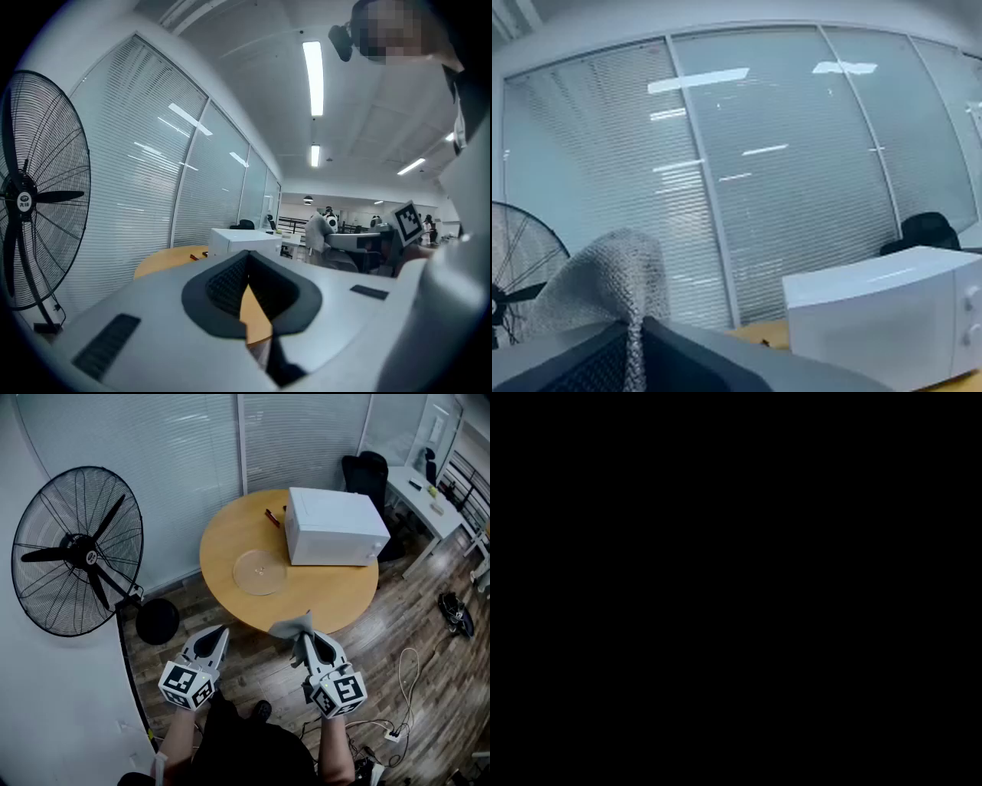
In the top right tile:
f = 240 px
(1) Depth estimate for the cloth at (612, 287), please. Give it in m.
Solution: 0.10 meters
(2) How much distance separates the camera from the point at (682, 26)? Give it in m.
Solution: 1.31 meters
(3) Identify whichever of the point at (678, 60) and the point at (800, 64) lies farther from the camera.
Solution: the point at (800, 64)
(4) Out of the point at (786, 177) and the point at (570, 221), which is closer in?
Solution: the point at (570, 221)
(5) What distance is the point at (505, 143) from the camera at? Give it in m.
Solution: 0.91 meters
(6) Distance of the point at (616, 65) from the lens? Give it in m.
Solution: 1.18 meters
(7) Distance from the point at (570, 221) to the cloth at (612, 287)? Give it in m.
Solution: 1.13 meters
